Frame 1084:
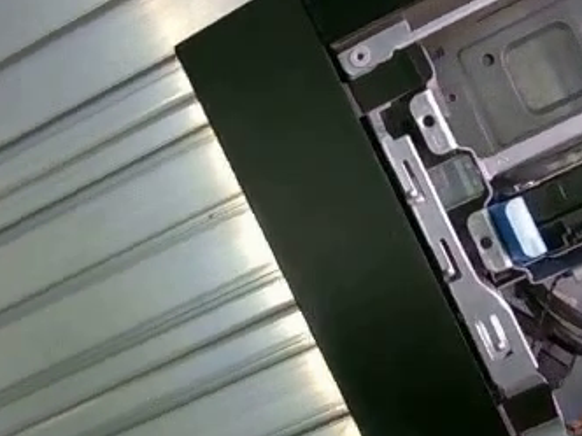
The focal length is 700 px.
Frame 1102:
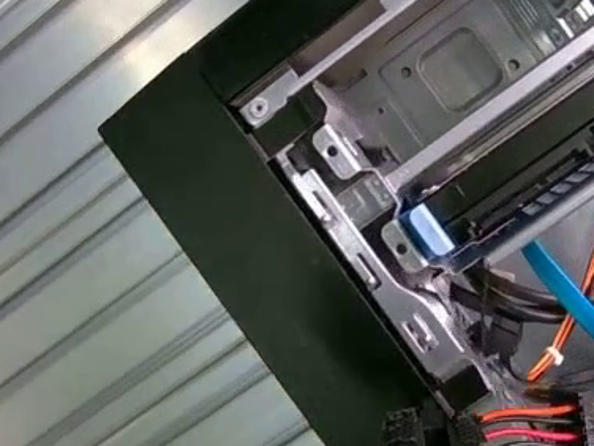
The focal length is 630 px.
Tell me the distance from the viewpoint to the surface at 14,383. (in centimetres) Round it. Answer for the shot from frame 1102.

About 41 cm.

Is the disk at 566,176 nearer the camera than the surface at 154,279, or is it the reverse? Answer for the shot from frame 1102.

The disk at 566,176.

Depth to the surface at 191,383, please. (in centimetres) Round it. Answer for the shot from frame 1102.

About 38 cm.

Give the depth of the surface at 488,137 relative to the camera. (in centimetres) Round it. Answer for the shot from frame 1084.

About 33 cm.

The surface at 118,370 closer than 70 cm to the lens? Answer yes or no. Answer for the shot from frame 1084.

Yes.

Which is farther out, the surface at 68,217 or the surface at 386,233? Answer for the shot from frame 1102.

The surface at 68,217.

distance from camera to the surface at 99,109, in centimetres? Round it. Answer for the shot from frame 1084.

About 38 cm.

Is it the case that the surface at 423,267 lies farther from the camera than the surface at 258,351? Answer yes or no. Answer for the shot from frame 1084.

No.

